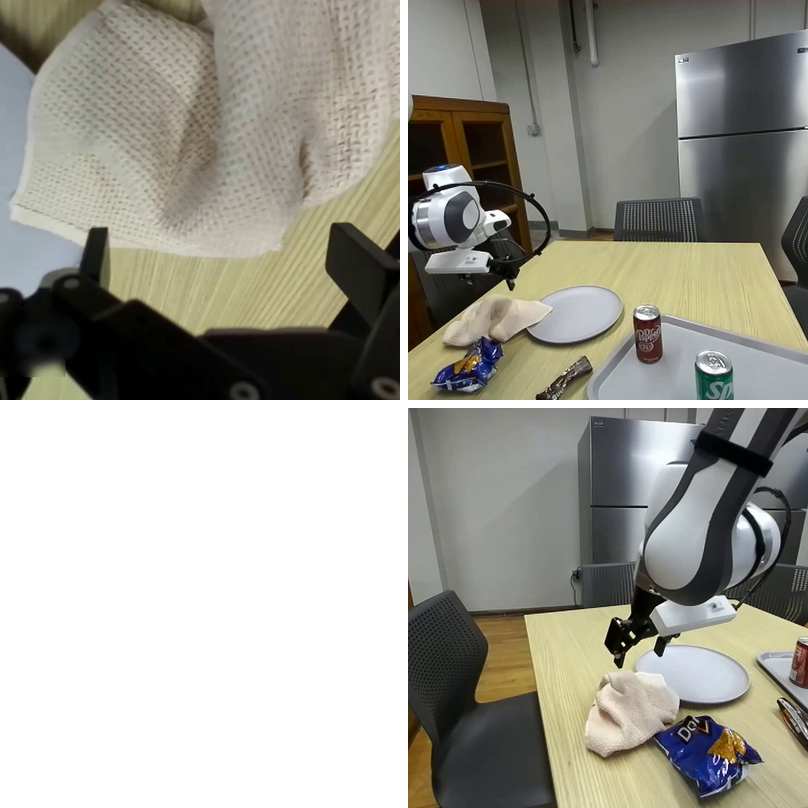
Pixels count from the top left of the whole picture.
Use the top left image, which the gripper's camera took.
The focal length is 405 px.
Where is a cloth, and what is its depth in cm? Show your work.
Position in the image: (139, 126)
Edges: (27, 129), (387, 129)
Span in the image = 387 - 27 = 360 px
Physical span: about 19.8 cm
Depth = focal length * physical span / span in the image = 405 * 19.8 / 360 = 22.3 cm
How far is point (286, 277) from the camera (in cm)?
34.1
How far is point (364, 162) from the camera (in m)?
0.22
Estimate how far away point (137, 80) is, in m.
0.21
